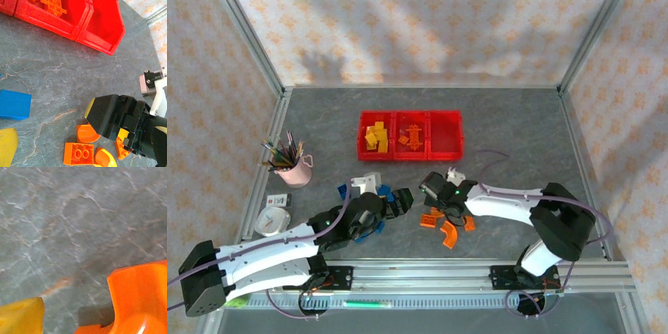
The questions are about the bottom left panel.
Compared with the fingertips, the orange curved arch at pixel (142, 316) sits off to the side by 1.5 centimetres right.
